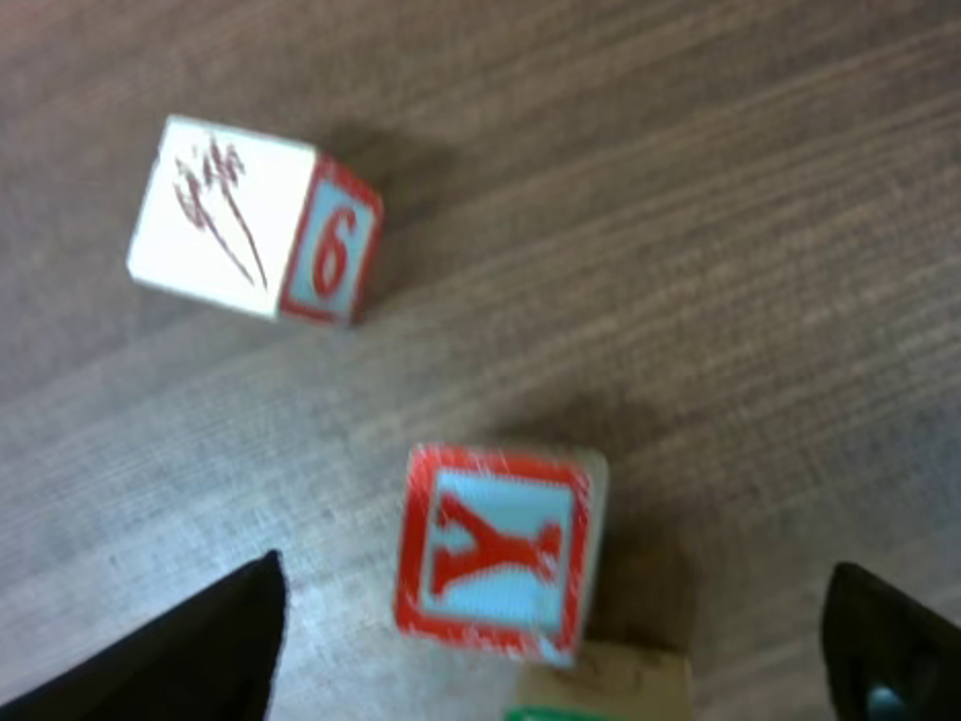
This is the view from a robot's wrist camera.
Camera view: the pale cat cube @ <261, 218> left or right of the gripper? left
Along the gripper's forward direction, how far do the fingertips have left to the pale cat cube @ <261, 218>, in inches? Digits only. 1.7
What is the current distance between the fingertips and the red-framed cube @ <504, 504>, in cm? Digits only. 2.0
